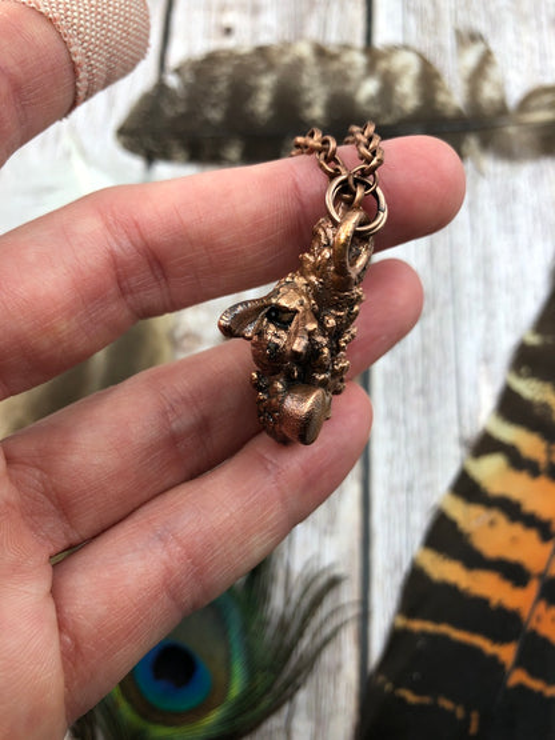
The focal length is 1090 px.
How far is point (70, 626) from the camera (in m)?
0.153
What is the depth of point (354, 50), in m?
0.223
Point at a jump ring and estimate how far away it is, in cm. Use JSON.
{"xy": [374, 194], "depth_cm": 16.5}
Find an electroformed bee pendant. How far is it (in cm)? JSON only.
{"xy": [315, 299], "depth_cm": 16.1}
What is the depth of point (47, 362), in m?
0.165
